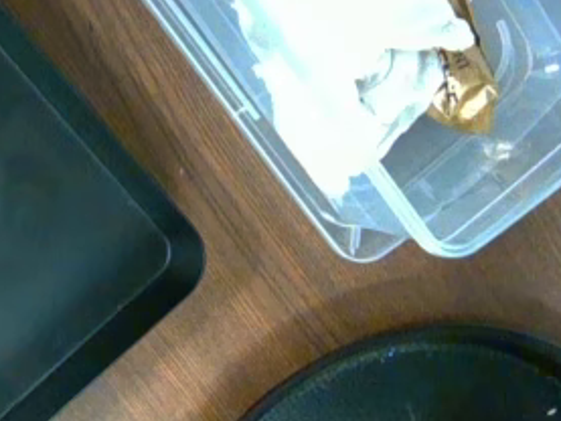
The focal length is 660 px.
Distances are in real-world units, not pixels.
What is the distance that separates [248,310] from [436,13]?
0.623 feet

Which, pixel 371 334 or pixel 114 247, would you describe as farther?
pixel 371 334

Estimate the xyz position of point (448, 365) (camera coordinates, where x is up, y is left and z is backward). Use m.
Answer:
(-0.096, -0.101, -0.426)

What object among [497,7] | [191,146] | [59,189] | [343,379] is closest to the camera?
[59,189]

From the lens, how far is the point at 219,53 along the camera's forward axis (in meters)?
0.372

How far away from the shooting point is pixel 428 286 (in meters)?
0.426

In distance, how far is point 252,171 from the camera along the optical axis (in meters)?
0.384

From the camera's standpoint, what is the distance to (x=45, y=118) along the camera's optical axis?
0.341 meters

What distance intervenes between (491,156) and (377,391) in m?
0.156

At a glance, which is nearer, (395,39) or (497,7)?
(395,39)

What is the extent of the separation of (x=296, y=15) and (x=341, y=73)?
3.9cm

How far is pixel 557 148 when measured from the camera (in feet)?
1.129

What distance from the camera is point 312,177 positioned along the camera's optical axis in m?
0.388

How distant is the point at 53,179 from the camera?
1.126 ft

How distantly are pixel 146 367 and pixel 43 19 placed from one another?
0.200 metres

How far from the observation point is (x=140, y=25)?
1.183ft

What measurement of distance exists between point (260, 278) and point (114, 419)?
4.61 inches

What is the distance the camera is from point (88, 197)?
35.0cm

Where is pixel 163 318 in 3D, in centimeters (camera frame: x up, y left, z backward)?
(-6.2, 6.7, -36.7)

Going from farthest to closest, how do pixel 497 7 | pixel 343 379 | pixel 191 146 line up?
pixel 497 7, pixel 343 379, pixel 191 146

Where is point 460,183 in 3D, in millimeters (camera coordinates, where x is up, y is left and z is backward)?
(15, -105, -424)

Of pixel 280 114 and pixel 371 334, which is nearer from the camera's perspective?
pixel 280 114

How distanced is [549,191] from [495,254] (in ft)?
0.383
